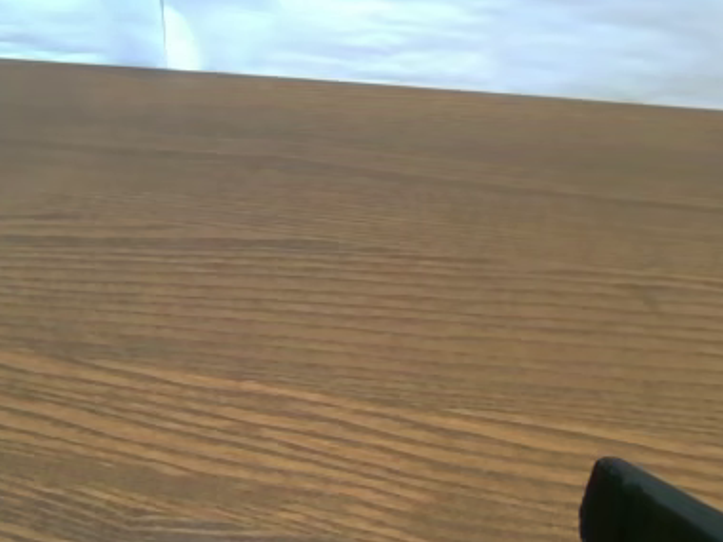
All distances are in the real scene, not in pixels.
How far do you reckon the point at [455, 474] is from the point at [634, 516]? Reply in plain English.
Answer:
Approximately 18.5 centimetres.
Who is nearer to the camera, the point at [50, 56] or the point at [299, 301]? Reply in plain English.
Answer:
The point at [299, 301] is in front.
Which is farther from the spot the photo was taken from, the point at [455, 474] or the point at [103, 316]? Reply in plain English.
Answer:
Probably the point at [103, 316].
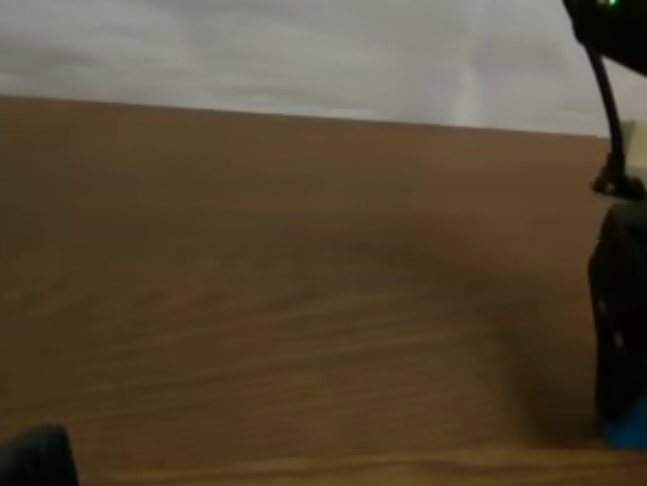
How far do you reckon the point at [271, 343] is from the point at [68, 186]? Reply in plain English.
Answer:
Approximately 20.0 centimetres.
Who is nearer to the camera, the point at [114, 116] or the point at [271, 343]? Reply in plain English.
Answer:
The point at [271, 343] is in front.
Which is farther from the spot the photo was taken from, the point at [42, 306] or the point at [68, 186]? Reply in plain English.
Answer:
Probably the point at [68, 186].
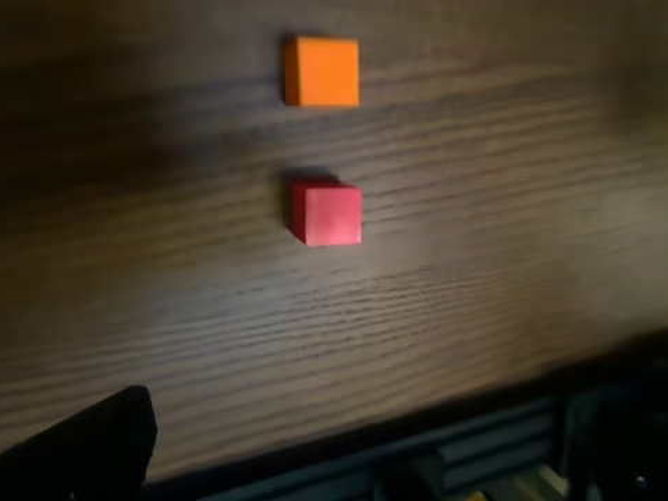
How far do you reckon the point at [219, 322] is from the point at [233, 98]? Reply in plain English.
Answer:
Approximately 10.5 centimetres.
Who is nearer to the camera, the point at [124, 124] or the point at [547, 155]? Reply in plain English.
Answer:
The point at [124, 124] is in front.
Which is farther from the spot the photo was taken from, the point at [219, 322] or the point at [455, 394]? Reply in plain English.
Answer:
Probably the point at [455, 394].
